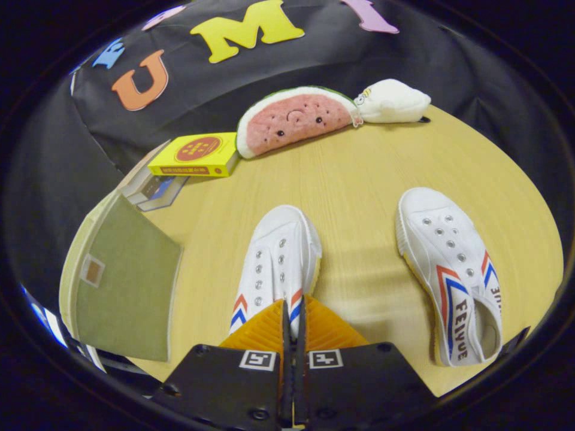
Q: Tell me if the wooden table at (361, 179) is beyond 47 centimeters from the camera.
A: no
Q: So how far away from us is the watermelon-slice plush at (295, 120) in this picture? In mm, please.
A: 366 millimeters
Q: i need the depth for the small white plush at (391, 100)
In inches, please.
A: 11.9 inches
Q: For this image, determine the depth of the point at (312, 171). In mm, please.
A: 348 millimeters
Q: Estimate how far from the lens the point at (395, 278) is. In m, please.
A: 0.169 meters
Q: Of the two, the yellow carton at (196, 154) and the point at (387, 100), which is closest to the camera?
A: the point at (387, 100)
